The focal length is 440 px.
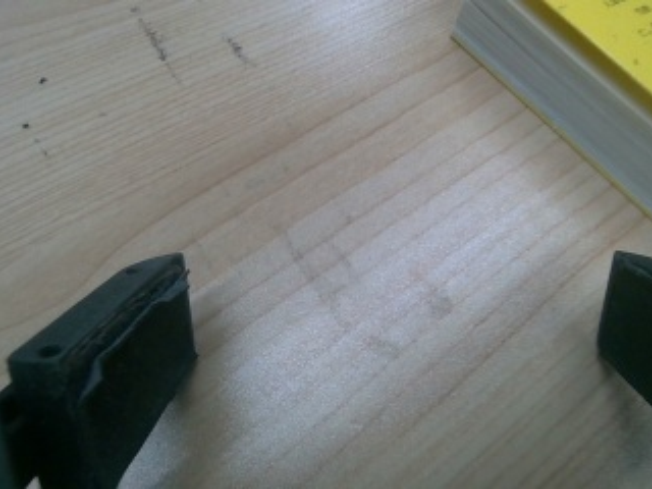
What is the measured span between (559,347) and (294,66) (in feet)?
0.356

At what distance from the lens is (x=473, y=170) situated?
118mm

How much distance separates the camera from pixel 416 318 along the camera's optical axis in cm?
10.2

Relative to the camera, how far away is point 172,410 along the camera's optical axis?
3.77 inches

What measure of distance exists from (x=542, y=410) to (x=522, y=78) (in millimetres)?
90

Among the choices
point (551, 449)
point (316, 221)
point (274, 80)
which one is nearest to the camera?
point (551, 449)

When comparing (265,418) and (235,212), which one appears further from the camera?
(235,212)

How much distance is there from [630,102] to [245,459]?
117 millimetres

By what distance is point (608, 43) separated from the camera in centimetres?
10.0

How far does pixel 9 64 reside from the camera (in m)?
0.144

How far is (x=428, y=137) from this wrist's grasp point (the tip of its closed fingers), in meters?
0.042

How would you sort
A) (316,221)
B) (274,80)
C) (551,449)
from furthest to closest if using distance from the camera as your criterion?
(274,80)
(316,221)
(551,449)

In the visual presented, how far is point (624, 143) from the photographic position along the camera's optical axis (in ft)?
0.349

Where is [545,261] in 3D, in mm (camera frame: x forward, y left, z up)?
(106, -54, -4)

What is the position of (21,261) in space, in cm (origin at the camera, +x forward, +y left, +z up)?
(11.3, 7.6, -0.4)

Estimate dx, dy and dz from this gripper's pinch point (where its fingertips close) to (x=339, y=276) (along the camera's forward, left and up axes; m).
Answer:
(-0.006, 0.012, 0.000)

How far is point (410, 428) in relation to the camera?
9.2cm

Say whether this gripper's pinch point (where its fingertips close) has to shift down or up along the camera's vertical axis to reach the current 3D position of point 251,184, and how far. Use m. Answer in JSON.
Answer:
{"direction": "up", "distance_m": 0.024}

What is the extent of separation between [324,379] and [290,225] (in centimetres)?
3.9

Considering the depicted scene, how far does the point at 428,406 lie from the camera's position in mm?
94

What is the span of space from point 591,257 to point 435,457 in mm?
62

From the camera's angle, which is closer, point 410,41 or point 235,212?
point 235,212

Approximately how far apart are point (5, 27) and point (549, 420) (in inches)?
7.84

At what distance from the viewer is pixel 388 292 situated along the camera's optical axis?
105 mm

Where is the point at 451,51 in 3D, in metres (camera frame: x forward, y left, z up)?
(0.138, -0.040, 0.061)

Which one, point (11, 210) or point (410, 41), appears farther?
point (410, 41)

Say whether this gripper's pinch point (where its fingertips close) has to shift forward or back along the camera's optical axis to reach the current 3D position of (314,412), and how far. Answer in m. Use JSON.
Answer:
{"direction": "back", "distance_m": 0.019}
